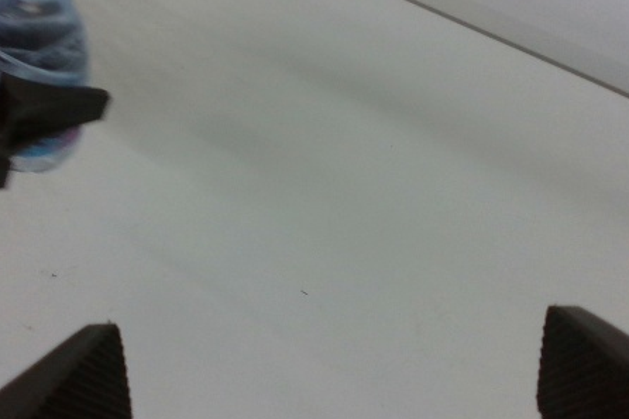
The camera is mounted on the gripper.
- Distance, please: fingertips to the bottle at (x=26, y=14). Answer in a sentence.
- That's about 299 mm.
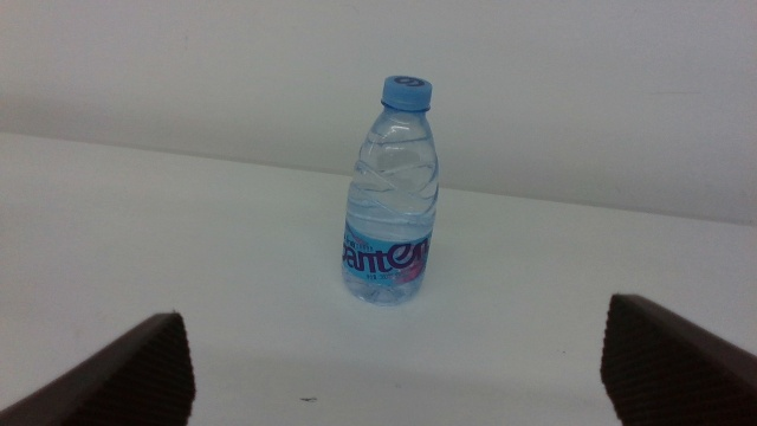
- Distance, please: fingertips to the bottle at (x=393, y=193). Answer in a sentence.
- That's about 231 mm.
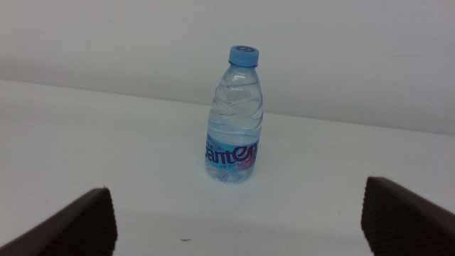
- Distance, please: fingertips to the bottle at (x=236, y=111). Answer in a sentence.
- That's about 231 mm.
